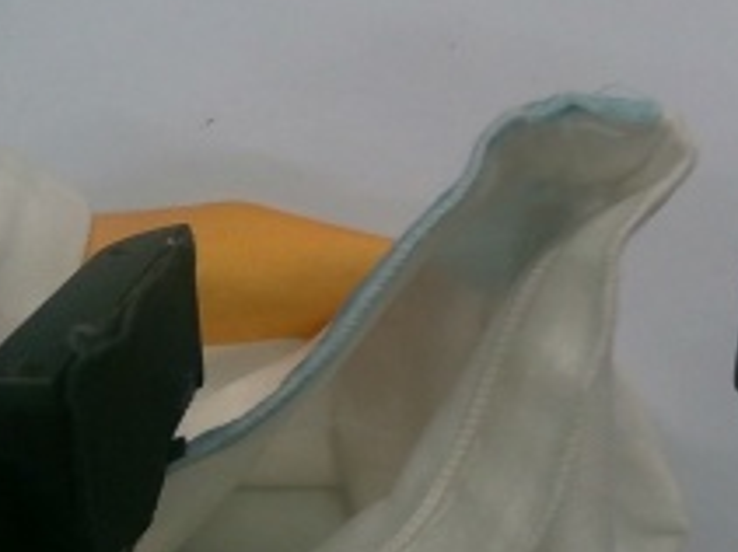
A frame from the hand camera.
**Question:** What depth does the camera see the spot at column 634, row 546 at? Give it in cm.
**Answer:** 16.6

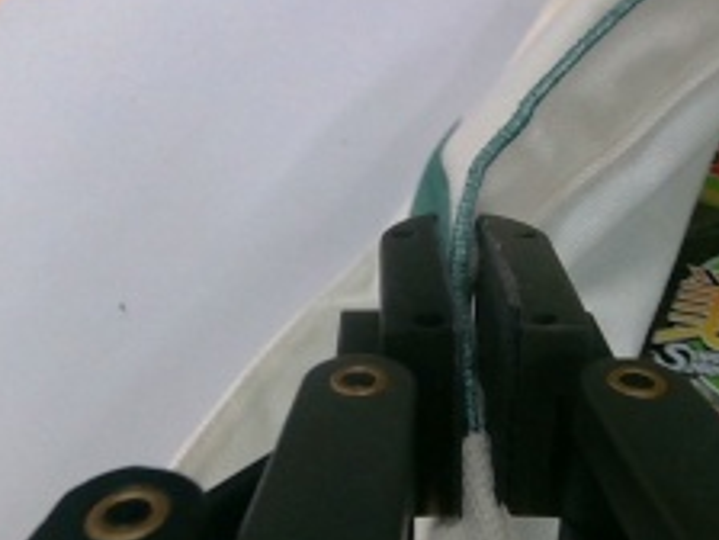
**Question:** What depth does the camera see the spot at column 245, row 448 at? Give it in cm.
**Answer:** 20.3

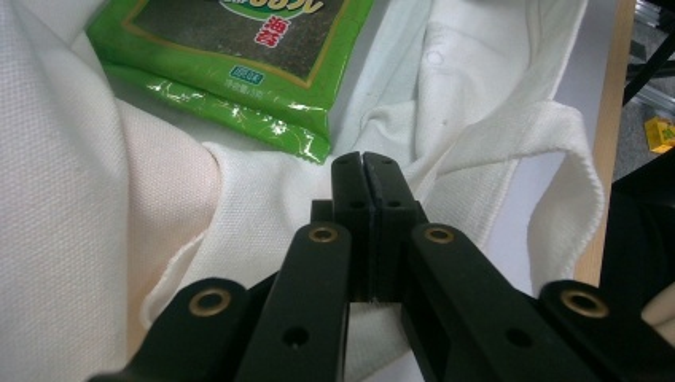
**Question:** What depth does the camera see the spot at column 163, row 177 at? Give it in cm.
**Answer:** 10.3

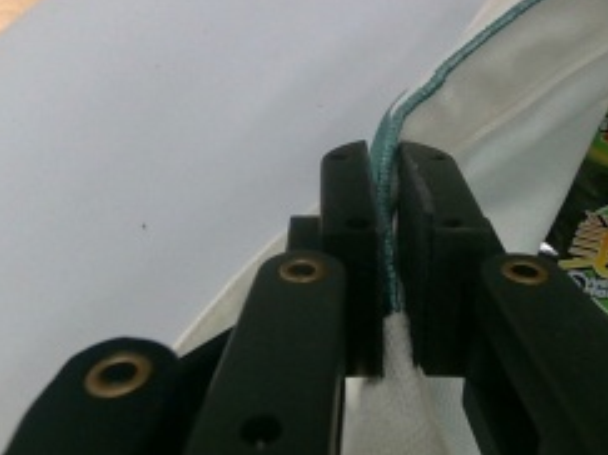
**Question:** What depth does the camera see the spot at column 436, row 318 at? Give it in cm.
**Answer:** 8.4

